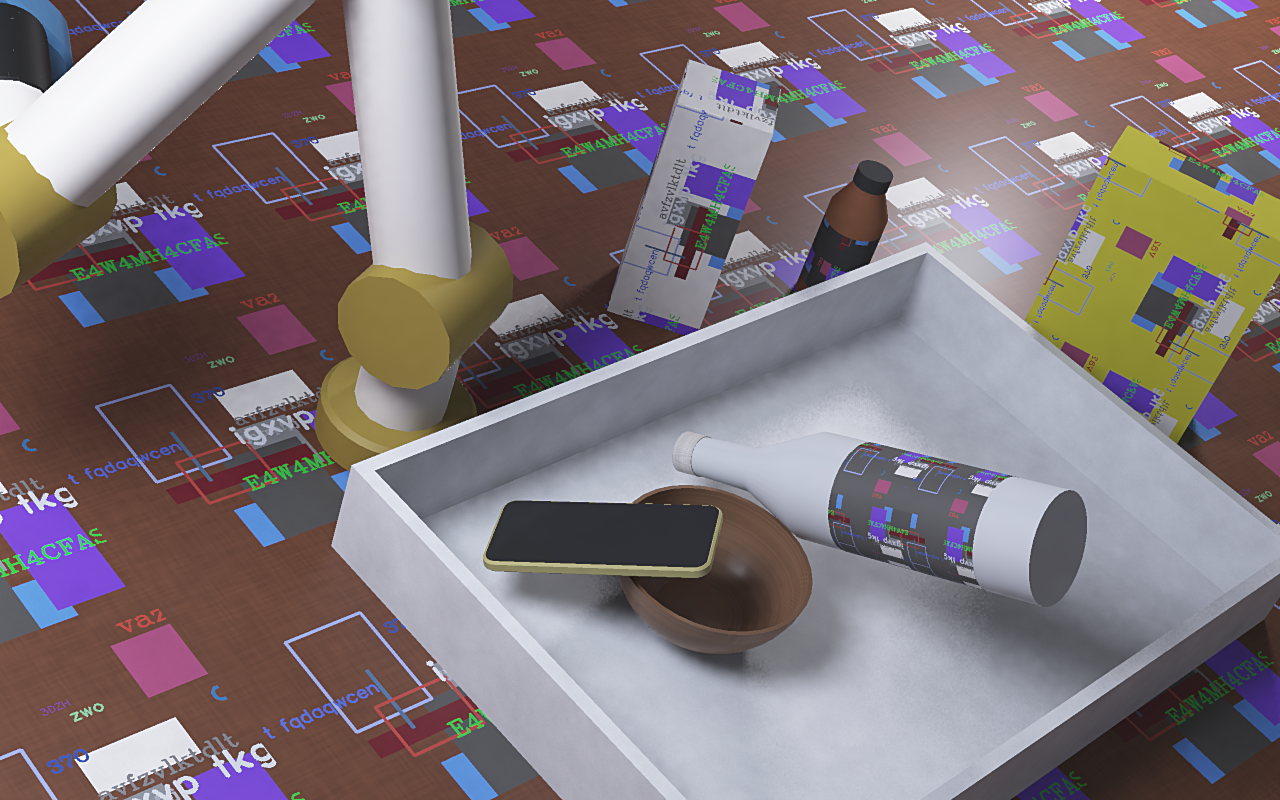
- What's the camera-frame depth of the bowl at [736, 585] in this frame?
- 140 cm.
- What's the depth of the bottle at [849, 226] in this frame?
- 164 cm.
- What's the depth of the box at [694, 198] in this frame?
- 154 cm.
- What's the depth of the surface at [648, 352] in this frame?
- 147 cm.
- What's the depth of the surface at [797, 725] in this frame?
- 133 cm.
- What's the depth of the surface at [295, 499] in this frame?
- 136 cm.
